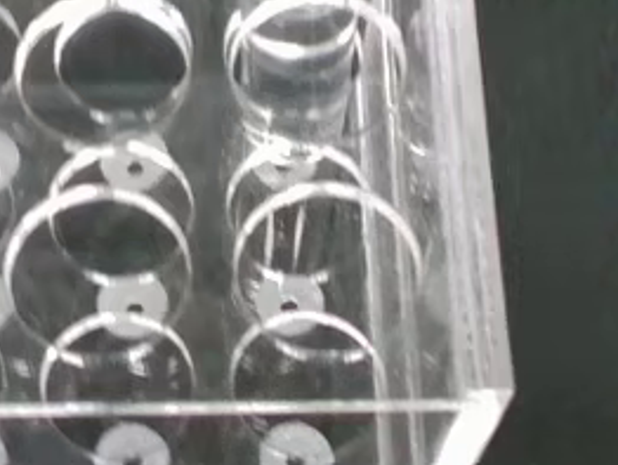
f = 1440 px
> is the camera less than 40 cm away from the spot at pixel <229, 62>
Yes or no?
yes
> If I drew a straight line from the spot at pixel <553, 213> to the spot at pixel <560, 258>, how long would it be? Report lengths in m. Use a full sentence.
The Euclidean distance from the spot at pixel <553, 213> to the spot at pixel <560, 258> measures 0.008 m.
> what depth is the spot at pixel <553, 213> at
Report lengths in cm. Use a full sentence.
The range from the camera to the spot at pixel <553, 213> is 23.8 cm.
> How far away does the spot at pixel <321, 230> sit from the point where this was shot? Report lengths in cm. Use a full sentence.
Measured from the camera, the spot at pixel <321, 230> is 23.3 cm away.
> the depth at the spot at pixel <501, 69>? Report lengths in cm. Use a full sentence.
The range from the camera to the spot at pixel <501, 69> is 24.9 cm.
